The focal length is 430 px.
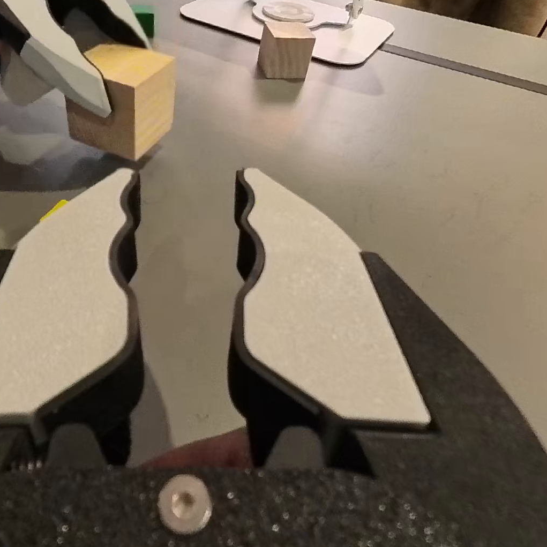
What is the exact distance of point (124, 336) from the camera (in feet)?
0.238

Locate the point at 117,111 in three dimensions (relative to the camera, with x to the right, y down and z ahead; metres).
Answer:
(-0.092, -0.096, 0.229)

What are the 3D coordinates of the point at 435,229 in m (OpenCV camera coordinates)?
(0.095, -0.032, 0.290)

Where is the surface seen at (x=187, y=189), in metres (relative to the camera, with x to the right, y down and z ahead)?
(-0.057, -0.057, 0.269)

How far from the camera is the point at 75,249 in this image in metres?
0.086

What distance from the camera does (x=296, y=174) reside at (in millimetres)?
300

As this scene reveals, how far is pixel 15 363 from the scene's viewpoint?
0.065m

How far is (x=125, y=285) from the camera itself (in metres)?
0.083

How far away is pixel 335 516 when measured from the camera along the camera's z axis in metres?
0.056

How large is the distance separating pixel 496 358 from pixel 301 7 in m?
0.454

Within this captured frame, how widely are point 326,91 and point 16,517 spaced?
0.400 metres

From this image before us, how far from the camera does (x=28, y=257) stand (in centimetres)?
8.2

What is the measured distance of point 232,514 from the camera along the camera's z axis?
53 millimetres

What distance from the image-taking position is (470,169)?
1.119 feet
